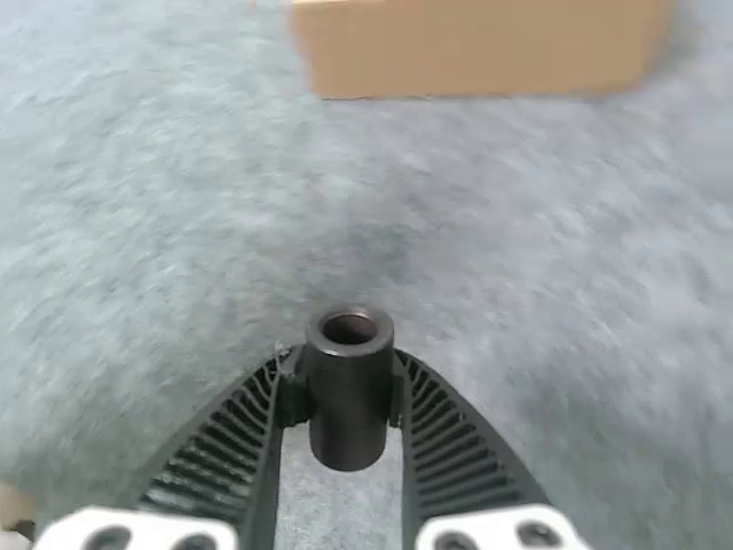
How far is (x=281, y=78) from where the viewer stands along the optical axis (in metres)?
0.326

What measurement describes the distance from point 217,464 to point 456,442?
0.139 feet

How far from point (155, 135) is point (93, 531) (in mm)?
288

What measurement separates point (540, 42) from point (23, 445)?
31.3cm

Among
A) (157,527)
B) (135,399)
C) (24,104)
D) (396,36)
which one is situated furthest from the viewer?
(24,104)

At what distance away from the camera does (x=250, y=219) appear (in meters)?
0.281

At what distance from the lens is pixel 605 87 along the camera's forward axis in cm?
28.0

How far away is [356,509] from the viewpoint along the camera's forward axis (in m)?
0.211

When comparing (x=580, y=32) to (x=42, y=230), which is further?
(x=42, y=230)

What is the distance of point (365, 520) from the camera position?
20.9 centimetres

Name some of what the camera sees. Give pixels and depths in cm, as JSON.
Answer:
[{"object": "black sleeve", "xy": [349, 395], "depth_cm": 11.4}]

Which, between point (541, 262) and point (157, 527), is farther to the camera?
point (541, 262)

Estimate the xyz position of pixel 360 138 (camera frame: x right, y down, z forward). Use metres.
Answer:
(-0.001, -0.074, 0.296)

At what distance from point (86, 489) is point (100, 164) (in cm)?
18.4

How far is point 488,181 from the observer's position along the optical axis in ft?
0.890

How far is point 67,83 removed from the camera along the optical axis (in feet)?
1.151

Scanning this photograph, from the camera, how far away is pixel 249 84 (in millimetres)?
327

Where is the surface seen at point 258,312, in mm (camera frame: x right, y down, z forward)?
(-51, 22, 257)
